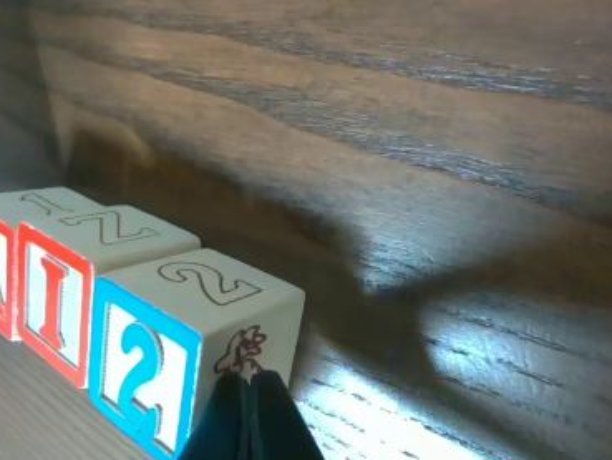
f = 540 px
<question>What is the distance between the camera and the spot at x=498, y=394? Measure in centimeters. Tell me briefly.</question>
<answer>Measured from the camera, the spot at x=498, y=394 is 9.1 cm away.</answer>
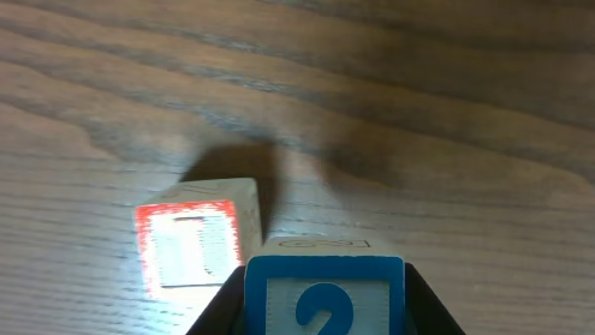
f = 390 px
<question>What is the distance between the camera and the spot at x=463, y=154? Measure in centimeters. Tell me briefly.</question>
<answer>Measured from the camera, the spot at x=463, y=154 is 13.3 cm away.</answer>
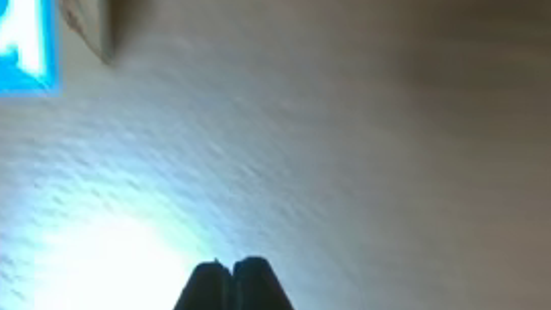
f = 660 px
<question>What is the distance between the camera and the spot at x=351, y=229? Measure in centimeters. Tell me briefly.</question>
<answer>Measured from the camera, the spot at x=351, y=229 is 16.7 cm away.</answer>
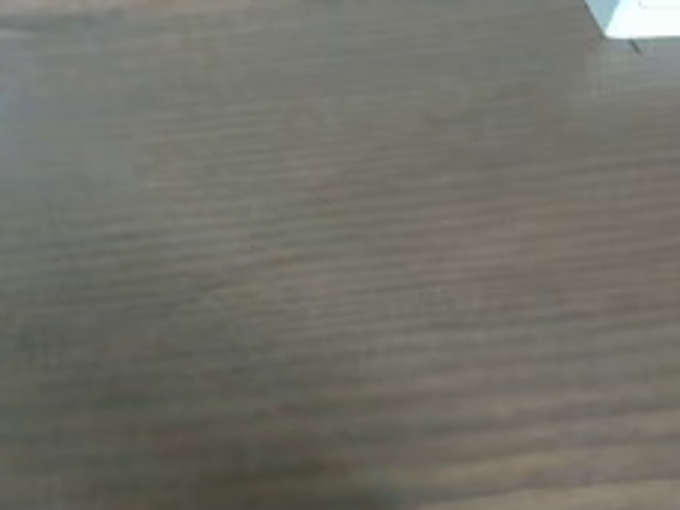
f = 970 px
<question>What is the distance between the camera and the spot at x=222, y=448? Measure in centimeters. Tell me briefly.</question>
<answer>Measured from the camera, the spot at x=222, y=448 is 20.9 cm away.</answer>
